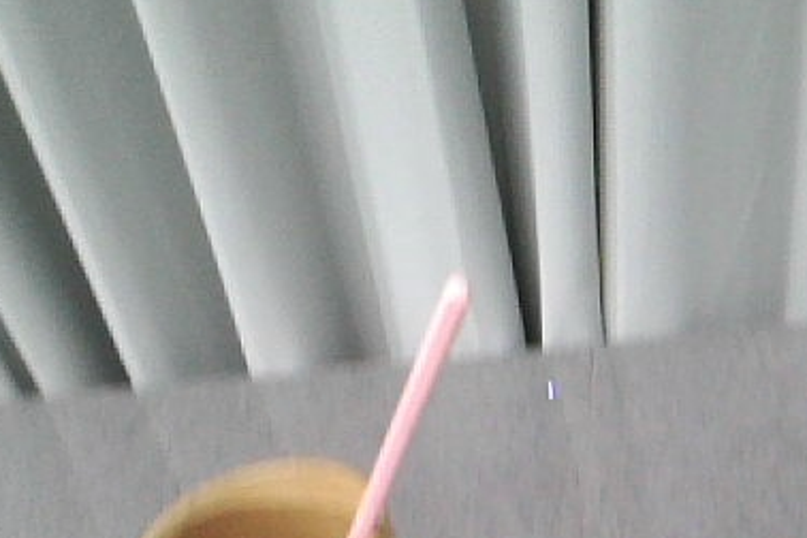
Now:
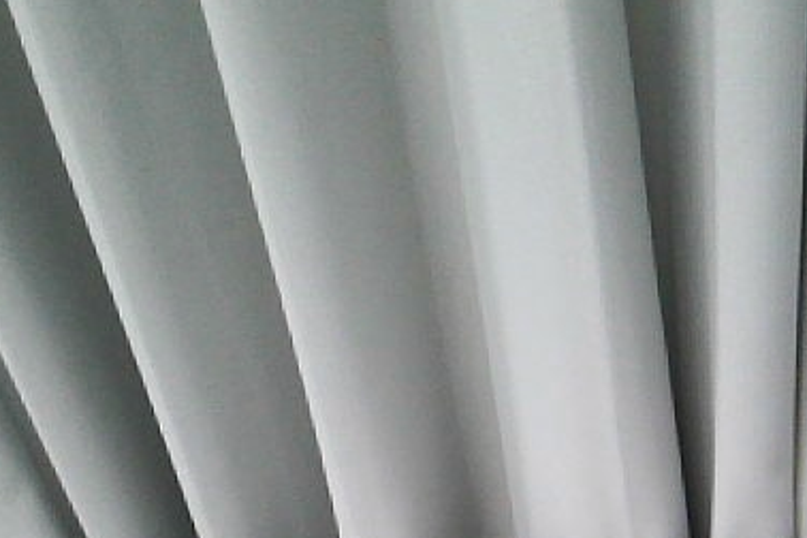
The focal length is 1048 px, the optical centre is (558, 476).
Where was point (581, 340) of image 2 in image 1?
[428, 183]
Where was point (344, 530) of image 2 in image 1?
[247, 347]
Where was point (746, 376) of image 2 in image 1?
[557, 208]
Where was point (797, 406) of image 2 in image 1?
[599, 231]
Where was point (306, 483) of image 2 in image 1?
[212, 313]
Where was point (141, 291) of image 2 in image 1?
[61, 152]
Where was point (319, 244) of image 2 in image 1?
[209, 109]
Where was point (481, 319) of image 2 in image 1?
[347, 168]
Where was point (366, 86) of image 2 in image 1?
out of view
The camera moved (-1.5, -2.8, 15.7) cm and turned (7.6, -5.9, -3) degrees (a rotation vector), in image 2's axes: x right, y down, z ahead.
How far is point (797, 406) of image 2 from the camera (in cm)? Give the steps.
In image 1: (599, 231)
Lens distortion: small
Without the rotation = (599, 231) rotated by (-7.6, 5.9, 3) degrees = (715, 378)
Shift in x = 715 − 797 = -82 px
Pixels from centre = 715 − 558 = 157 px
Depth = (focal length × move right − pixels from centre × move ahead) ÷ shift = (1048 × (-1.5) − 157 × 15.7) ÷ (-82) = (-1572 − 2464.9) ÷ (-82) = -4036.9 ÷ (-82) = 49.2 cm
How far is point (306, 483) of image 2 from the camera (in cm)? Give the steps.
In image 1: (212, 313)
Lens distortion: small
Without the rotation = (212, 313) rotated by (-7.6, 5.9, 3) degrees = (337, 442)
Shift in y = 442 − 483 = -41 px
Pixels from centre = 442 − 476 = -34 px
Depth = (focal length × move down − pixels from centre × move ahead) ÷ shift = (1048 × (-2.8) − (-34) × 15.7) ÷ (-41) = (-2934.4 − (-533.8)) ÷ (-41) = -2400.6 ÷ (-41) = 58.6 cm
